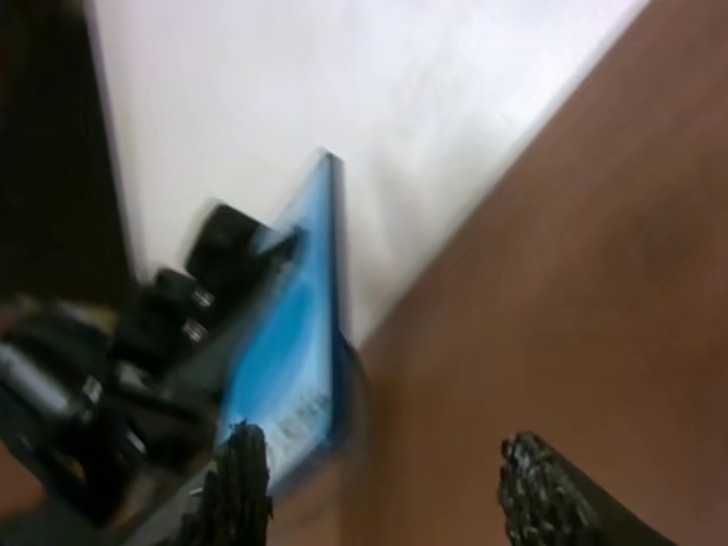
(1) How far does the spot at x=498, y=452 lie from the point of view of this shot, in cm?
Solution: 46.0 centimetres
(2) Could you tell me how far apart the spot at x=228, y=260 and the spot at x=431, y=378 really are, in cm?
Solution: 40.1 centimetres
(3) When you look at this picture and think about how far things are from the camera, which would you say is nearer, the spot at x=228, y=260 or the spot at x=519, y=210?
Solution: the spot at x=228, y=260
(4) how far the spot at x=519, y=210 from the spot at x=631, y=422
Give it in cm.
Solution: 23.6 centimetres
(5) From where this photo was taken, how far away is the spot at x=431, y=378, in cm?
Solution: 62.8 centimetres
